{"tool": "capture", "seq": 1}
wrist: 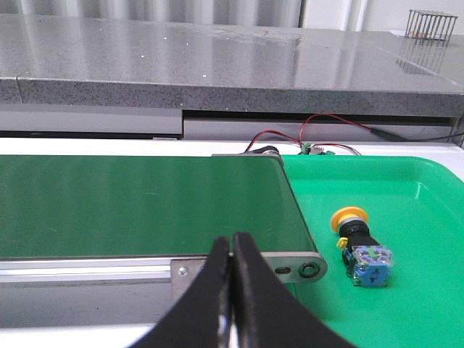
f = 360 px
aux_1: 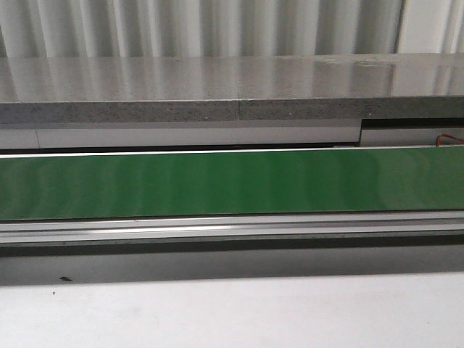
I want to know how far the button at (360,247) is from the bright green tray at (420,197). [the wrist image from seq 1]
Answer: Somewhere around 7.3 inches.
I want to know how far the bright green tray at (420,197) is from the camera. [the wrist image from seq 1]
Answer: I'd say 18.1 inches.
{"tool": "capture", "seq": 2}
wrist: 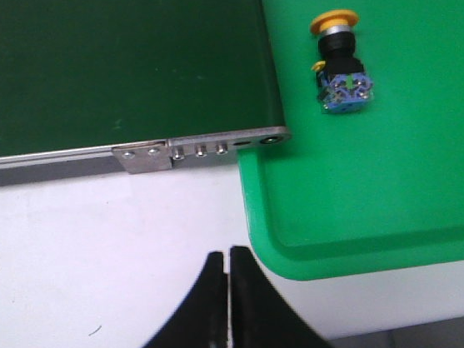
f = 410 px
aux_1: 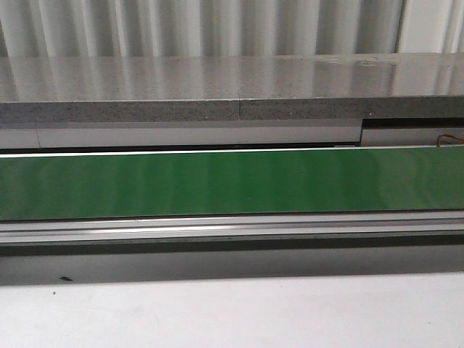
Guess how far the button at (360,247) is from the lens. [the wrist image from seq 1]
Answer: I'd estimate 12.9 inches.
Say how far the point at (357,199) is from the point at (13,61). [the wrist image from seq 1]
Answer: I'd say 21.9 inches.
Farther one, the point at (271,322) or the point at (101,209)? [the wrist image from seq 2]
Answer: I think the point at (101,209).
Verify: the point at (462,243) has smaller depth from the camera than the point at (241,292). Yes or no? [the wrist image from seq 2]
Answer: no
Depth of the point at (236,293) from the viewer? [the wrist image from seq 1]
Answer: 3.6 inches from the camera.
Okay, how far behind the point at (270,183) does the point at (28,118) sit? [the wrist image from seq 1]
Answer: Close to 7.6 inches.
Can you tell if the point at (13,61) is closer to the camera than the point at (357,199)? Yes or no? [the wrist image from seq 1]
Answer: no
